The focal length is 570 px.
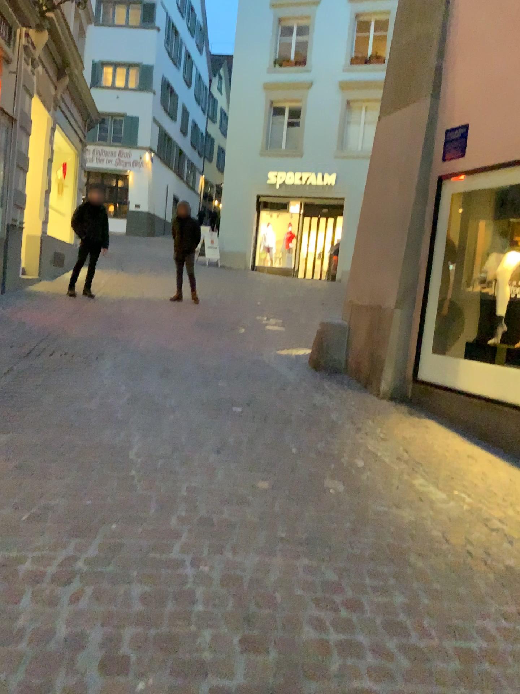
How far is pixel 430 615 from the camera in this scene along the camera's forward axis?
2.19 metres

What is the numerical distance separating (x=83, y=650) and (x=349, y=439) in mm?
2647

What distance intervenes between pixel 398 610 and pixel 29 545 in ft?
4.70

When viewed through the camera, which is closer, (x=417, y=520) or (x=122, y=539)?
(x=122, y=539)

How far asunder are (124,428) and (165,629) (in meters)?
1.90

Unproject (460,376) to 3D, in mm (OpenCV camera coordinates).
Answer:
(1629, 302, 4641)

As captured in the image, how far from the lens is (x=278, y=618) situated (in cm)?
200

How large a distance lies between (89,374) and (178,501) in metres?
2.32

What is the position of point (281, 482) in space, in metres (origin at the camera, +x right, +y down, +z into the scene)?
(0.12, 0.79, 3.17)

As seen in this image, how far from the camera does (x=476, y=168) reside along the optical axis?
4.57 m

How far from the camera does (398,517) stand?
297cm

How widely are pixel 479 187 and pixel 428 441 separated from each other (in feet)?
6.82

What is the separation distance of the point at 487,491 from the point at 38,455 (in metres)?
2.65

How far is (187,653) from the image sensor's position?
5.72 feet

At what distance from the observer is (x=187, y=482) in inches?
117

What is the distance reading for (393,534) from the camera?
2.78 m

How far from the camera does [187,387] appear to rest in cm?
475

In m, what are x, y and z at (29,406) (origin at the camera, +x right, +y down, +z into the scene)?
(-1.53, 0.45, 3.82)

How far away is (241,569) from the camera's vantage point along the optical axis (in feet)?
7.35
